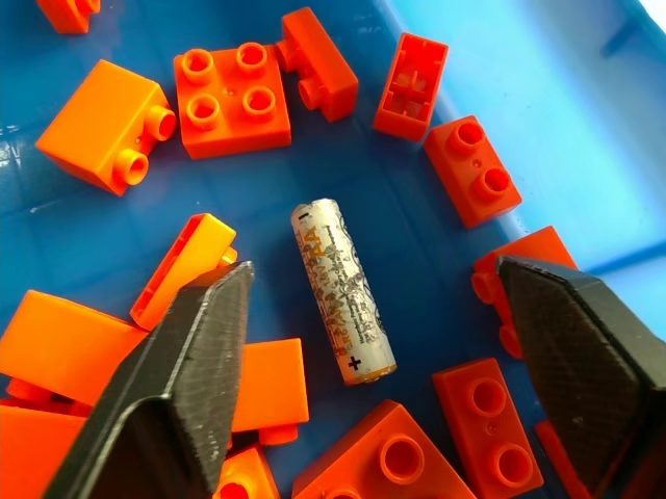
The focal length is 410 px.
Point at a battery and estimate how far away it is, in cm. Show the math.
Position in the image: (348, 307)
Endpoints: (311, 203), (373, 381)
Size in pixels = √((373 − 311)² + (381 − 203)²) = 188 px
Actual size ≈ 4.7 cm
Depth = focal length × actual size / size in pixels = 410 × 4.7 / 188 = 10.2 cm
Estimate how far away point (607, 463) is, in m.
0.063
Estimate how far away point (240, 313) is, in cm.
9.2
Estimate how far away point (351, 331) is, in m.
0.099
